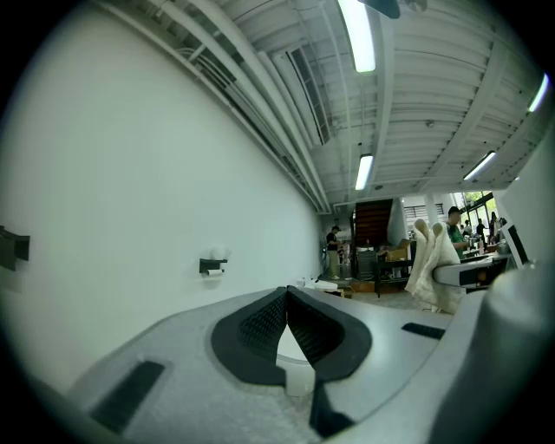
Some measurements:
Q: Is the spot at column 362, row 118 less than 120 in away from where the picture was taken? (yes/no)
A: yes
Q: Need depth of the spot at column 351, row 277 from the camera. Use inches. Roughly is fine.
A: Roughly 144 in.
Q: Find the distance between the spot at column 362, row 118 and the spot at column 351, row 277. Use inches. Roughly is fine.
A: Somewhere around 160 in.
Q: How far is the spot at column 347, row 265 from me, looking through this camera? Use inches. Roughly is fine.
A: That's 183 in.
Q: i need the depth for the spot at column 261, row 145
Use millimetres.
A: Maybe 1596 mm.
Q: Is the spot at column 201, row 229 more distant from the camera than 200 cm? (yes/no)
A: no
